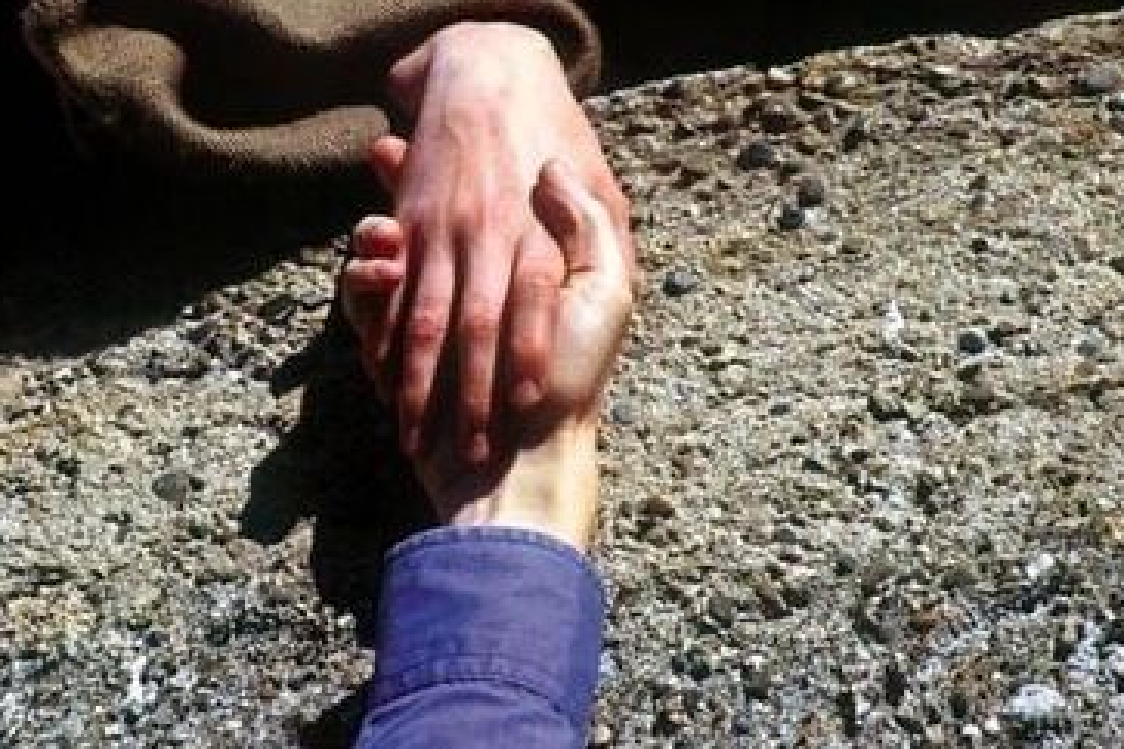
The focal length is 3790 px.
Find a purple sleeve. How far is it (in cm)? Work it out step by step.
Pixel: (484, 642)
Endpoints: (357, 744), (592, 571)
Size in the image = √((592 - 357)² + (744 - 571)²) = 292 px
Real size ≈ 12.3 cm
Distance from the camera = focal length · real size / size in the image = 3790 · 12.3 / 292 = 159.6 cm
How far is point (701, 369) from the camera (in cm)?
172.1
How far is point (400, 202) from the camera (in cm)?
177.7
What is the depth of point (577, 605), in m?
1.61
